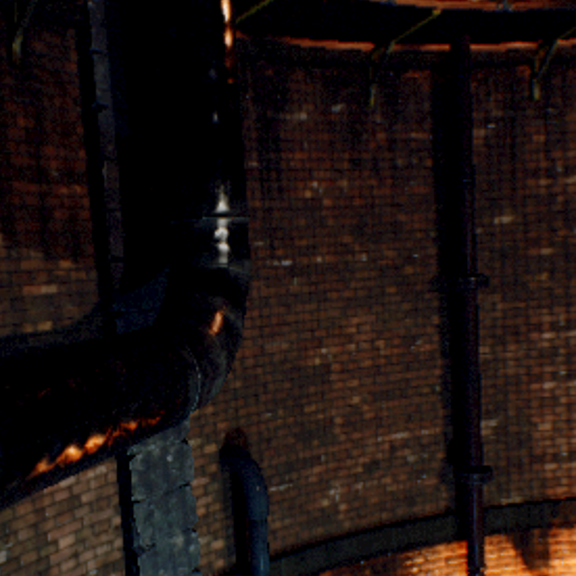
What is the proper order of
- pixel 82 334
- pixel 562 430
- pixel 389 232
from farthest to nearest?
1. pixel 562 430
2. pixel 389 232
3. pixel 82 334

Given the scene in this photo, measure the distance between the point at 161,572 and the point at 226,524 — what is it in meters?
0.94

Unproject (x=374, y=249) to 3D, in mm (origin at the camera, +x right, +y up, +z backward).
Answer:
(827, 364, -7182)

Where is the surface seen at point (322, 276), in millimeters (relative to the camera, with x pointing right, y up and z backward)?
(292, 88, -6855)

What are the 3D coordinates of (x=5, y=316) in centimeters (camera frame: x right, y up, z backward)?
(-198, -20, -441)

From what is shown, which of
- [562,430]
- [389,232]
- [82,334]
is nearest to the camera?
[82,334]

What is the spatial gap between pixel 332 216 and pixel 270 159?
0.89 meters

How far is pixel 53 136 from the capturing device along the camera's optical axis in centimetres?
488

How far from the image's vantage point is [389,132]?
726 cm

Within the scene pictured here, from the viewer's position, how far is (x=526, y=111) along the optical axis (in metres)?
7.79

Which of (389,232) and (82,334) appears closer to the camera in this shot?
(82,334)

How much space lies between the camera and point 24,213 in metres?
4.61

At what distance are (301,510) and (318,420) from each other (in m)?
0.92

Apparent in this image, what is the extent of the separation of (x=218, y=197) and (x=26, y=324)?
1.64m

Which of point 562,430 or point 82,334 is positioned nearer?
point 82,334

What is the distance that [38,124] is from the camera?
15.7 ft

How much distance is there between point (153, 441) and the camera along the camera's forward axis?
5254 mm

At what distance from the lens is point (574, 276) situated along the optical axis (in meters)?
7.93

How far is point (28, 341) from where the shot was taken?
4.56 metres

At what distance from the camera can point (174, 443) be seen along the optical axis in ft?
17.8

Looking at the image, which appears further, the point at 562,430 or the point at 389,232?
the point at 562,430

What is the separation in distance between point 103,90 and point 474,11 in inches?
129

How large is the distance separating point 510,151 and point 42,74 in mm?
5017
